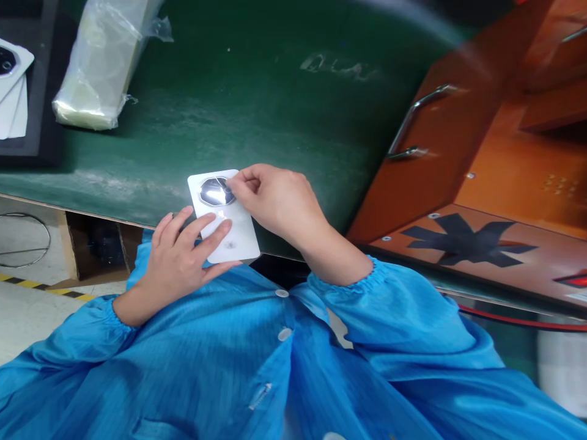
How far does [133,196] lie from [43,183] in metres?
0.136

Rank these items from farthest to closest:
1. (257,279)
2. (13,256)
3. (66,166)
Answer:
(13,256) > (257,279) > (66,166)

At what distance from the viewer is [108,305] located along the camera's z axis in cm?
18.8

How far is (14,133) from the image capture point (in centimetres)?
12.1

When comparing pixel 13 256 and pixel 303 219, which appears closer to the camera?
pixel 303 219

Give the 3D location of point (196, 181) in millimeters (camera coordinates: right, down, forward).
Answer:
(-119, -73, 249)

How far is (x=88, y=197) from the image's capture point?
0.178 metres

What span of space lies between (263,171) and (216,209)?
0.088 m

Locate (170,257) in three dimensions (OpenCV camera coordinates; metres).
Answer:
(-0.137, 0.063, 0.210)

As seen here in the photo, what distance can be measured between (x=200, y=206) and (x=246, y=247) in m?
0.099

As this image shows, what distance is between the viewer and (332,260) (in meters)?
0.239

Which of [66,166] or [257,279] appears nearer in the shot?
[66,166]

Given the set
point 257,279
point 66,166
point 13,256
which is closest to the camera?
point 66,166

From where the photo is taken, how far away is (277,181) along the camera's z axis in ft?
0.732

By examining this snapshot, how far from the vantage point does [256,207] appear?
22.4 cm

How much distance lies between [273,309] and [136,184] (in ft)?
0.992

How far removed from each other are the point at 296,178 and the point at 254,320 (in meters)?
0.233

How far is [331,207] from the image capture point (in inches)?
13.26

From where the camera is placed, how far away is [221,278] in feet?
1.083

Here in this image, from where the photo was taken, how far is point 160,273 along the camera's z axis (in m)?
0.206

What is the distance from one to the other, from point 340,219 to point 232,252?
0.162 m

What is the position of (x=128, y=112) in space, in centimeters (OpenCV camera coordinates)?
(-20.7, -20.6, 21.0)
